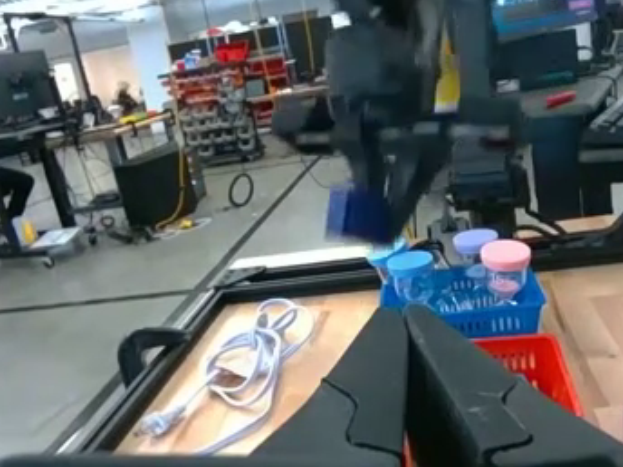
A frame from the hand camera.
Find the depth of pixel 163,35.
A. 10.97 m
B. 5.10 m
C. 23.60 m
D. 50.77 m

B

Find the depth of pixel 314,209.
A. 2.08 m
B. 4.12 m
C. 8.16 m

B

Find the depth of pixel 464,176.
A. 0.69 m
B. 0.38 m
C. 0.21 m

A

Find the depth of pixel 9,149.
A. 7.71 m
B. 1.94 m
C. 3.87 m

C

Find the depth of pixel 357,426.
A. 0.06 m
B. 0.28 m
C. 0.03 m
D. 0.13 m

A

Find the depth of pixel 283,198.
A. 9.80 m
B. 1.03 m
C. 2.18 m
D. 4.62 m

D

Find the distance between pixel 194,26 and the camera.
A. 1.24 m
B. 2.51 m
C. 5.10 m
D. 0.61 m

C

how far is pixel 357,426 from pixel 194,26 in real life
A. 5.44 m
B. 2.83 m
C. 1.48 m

A

